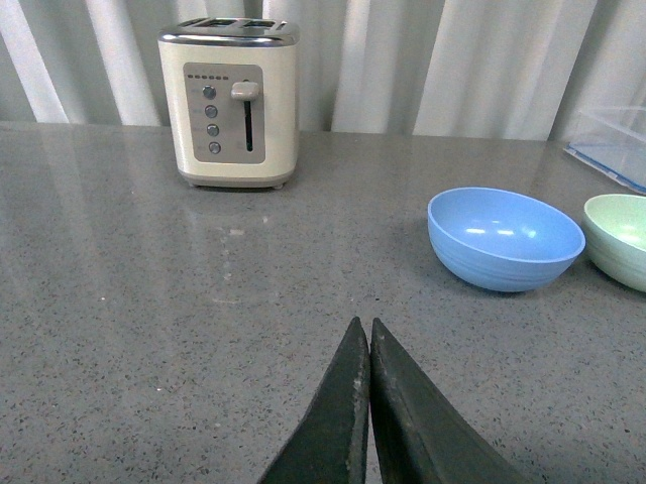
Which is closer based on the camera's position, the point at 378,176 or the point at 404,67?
the point at 378,176

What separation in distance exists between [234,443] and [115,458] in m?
0.06

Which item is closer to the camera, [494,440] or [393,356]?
[393,356]

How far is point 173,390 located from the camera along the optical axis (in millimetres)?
255

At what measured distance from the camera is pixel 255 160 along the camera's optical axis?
0.47 m

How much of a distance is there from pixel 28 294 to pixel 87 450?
0.566 feet

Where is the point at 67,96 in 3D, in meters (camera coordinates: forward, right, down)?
(0.709, -0.455, -0.270)

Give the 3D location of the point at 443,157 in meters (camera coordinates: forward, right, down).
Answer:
(0.660, 0.198, -0.148)

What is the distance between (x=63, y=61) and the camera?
685 millimetres

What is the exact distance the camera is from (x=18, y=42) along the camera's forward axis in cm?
65.1

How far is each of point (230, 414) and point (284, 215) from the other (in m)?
0.26

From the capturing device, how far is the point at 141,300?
328 millimetres

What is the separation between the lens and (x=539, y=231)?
38.1cm

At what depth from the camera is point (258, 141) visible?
46.2 cm

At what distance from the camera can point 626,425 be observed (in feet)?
0.82

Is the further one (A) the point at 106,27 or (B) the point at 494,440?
(A) the point at 106,27

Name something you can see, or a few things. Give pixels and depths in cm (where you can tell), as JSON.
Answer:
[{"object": "green bowl", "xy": [620, 237]}, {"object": "blue bowl", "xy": [506, 237], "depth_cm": 40.1}]

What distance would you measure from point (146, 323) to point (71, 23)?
2.059ft
